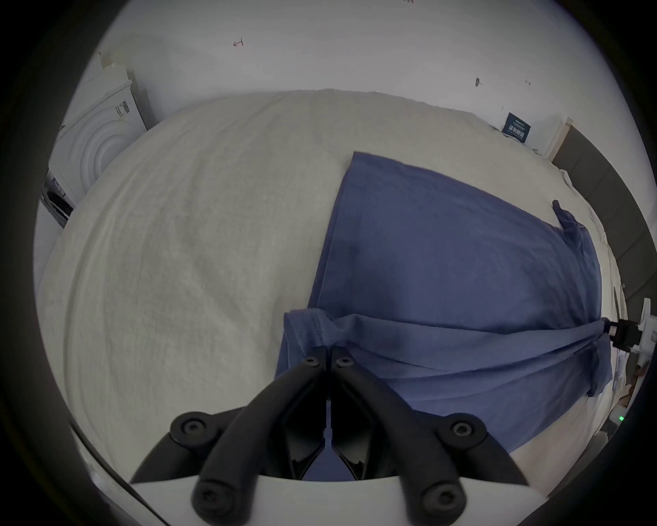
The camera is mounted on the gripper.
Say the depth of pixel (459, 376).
4.3 inches
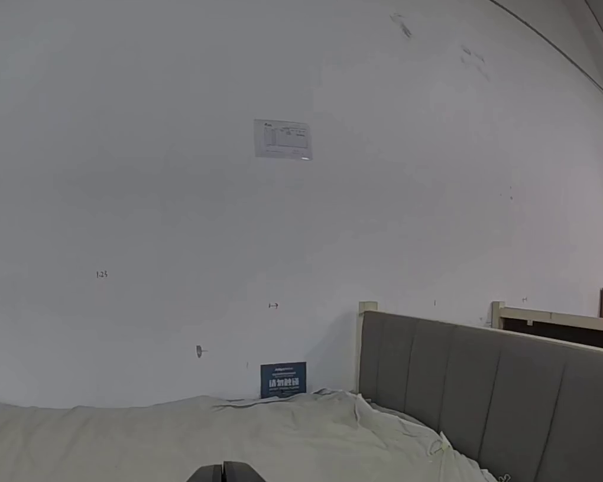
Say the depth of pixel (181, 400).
39.5 inches
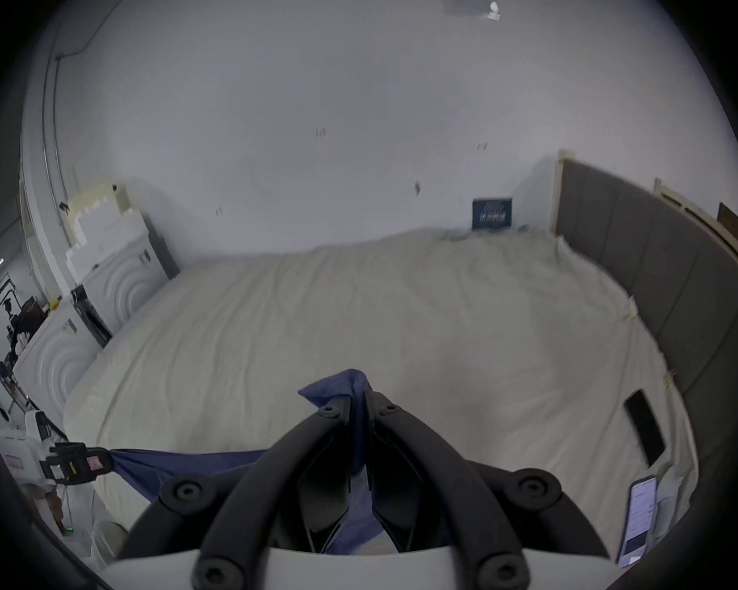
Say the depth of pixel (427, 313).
20.7 inches
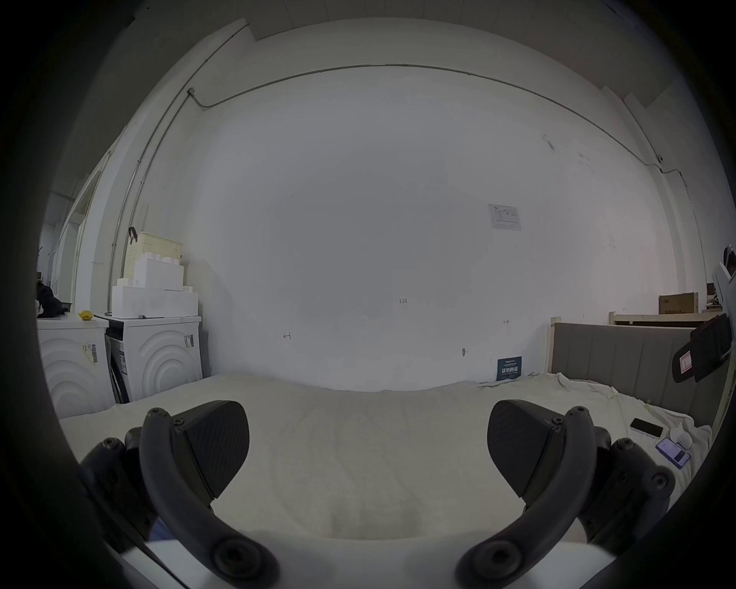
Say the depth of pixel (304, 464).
17.0 inches
